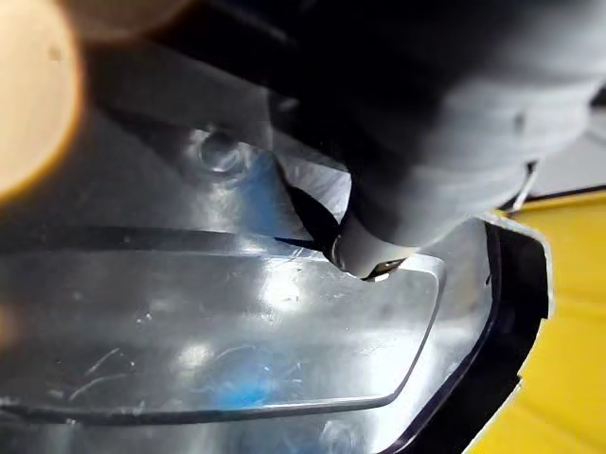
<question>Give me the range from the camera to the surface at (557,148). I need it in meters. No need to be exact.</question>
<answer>0.07 m.</answer>
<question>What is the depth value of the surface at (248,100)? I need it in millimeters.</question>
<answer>That's 118 mm.</answer>
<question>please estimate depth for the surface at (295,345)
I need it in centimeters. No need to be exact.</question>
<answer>Approximately 16 cm.</answer>
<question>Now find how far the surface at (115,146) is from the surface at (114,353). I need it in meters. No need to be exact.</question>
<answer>Just about 0.09 m.</answer>
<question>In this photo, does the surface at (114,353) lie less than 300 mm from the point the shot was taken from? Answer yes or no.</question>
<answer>Yes</answer>
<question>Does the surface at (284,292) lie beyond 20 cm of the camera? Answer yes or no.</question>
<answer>No</answer>
